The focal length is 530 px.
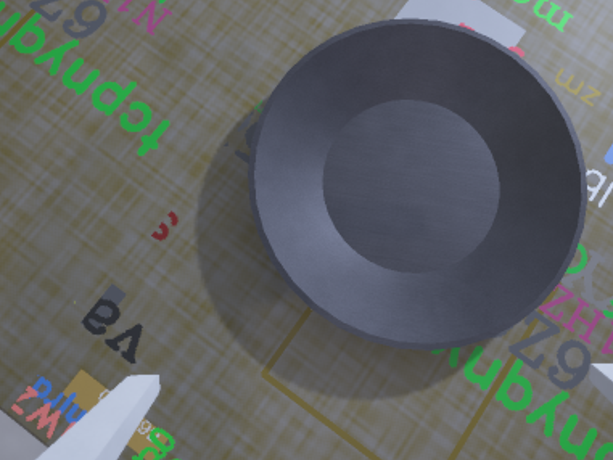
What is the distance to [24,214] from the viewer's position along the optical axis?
274mm

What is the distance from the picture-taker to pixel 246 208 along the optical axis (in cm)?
27.5

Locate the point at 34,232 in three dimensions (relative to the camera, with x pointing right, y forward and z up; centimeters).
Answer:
(-13.4, 27.3, 0.0)

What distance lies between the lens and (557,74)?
0.286 meters

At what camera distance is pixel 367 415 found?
259mm

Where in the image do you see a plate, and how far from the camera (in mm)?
(417, 184), 272 mm

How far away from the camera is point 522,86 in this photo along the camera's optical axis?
0.263 m

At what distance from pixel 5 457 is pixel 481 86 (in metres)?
1.091

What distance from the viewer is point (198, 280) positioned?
26.9cm

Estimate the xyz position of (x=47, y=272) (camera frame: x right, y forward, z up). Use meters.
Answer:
(-0.126, 0.270, -0.020)

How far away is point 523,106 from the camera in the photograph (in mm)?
265

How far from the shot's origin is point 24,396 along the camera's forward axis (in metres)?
0.261
